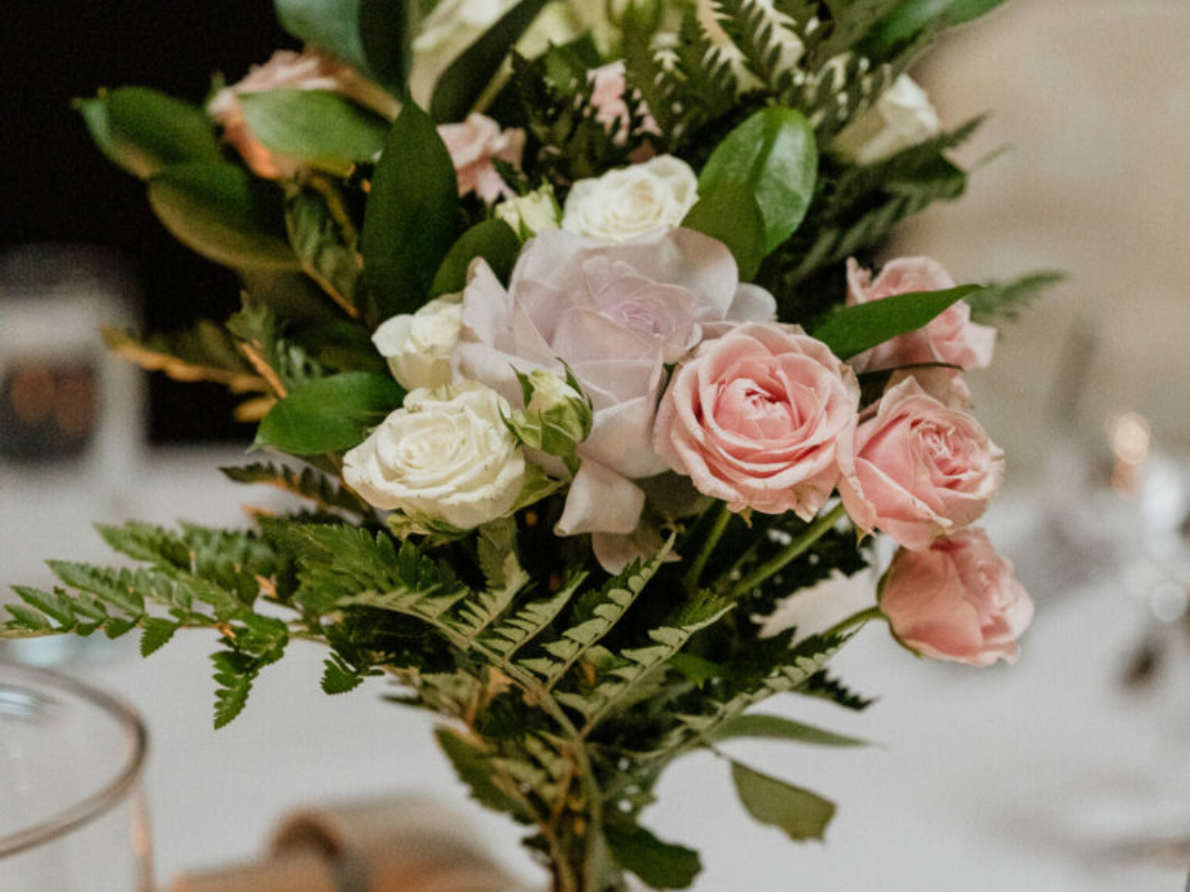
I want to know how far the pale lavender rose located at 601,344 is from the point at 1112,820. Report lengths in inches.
I'd say 17.1 in.
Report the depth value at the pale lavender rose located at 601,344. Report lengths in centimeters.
I'd say 64.3 cm.
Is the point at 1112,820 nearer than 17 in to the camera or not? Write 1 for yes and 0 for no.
0
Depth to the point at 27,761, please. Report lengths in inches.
Somewhere near 29.7 in.
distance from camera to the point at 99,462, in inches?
It's roughly 46.1 in from the lens.
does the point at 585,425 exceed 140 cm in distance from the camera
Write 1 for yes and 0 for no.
0
